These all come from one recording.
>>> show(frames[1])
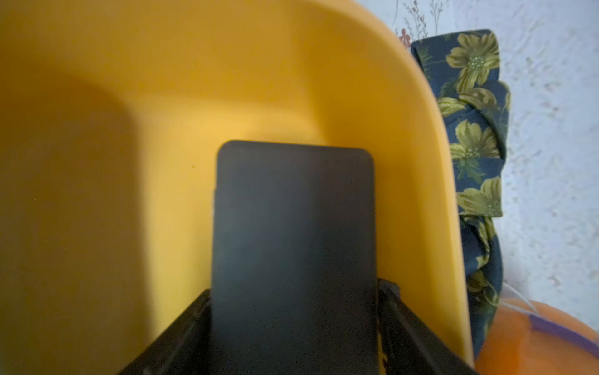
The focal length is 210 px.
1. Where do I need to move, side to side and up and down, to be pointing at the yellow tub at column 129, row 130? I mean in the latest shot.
Left: 2.7 inches, up: 2.7 inches
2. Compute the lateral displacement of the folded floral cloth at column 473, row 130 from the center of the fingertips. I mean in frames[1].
Right: 4.5 inches
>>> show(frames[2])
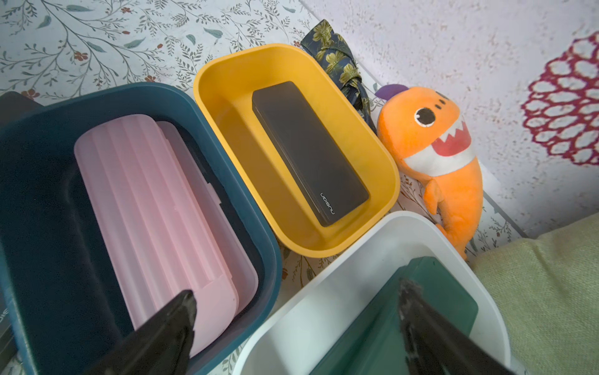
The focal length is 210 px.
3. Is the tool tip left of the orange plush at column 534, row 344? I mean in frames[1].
Yes
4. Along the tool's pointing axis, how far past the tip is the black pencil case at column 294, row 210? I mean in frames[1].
0.2 inches
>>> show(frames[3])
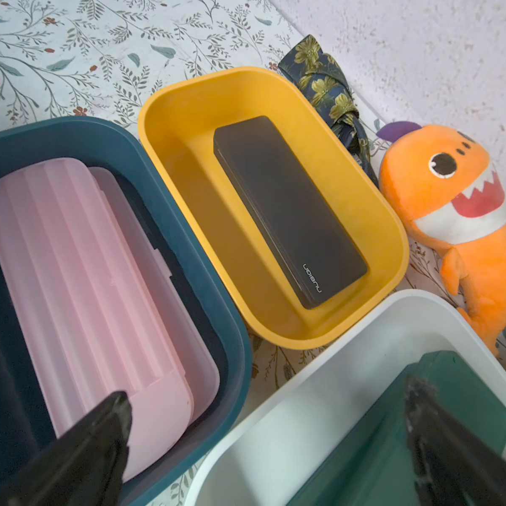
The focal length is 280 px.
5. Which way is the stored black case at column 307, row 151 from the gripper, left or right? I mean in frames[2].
Right
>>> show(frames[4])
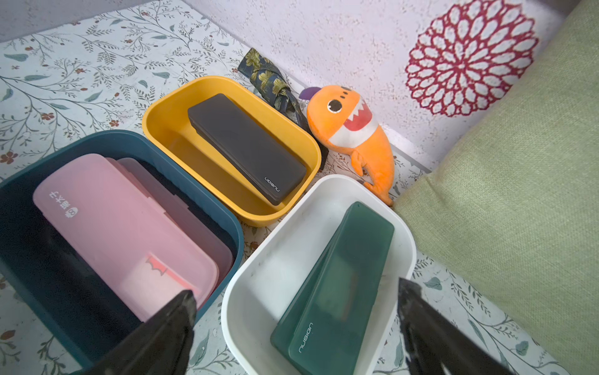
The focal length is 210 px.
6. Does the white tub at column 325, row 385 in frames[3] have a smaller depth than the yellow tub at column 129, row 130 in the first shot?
No
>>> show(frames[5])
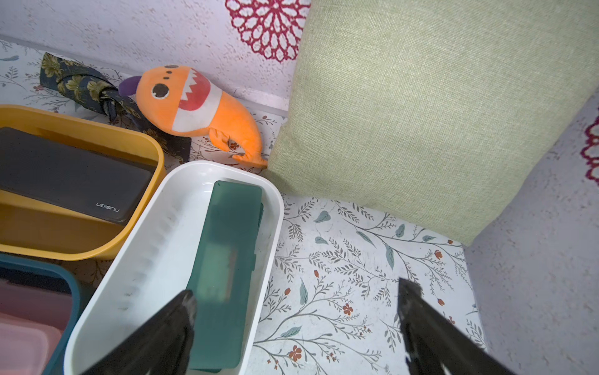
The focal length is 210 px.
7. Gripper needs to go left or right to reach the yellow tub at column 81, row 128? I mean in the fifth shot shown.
Left
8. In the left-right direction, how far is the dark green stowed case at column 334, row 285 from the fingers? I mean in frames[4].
Right: 1.7 inches
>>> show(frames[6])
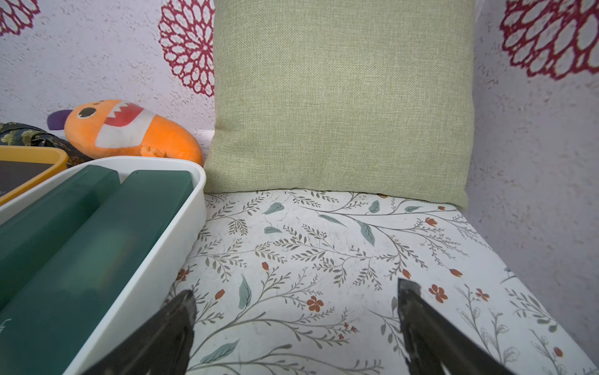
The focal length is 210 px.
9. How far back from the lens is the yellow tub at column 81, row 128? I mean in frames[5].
11.8 inches
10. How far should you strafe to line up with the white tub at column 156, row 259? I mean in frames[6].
Left: 4.3 inches
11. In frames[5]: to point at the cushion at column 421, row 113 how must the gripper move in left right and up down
Right: 5.8 inches, up: 1.8 inches
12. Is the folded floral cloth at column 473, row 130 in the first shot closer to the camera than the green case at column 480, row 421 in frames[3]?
Yes
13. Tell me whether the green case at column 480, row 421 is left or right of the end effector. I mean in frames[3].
Right
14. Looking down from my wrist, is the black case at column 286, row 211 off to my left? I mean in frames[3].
No
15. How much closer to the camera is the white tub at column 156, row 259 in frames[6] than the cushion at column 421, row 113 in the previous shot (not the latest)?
3.5 inches
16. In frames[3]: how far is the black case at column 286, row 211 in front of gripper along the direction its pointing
7.9 inches
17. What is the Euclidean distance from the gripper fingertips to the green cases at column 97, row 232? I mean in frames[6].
8.2 inches
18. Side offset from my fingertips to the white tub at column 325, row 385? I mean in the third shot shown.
Right: 1.9 inches
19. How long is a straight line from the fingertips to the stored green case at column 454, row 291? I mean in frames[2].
8.3 inches
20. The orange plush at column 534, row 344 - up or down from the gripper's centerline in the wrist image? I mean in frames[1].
Down
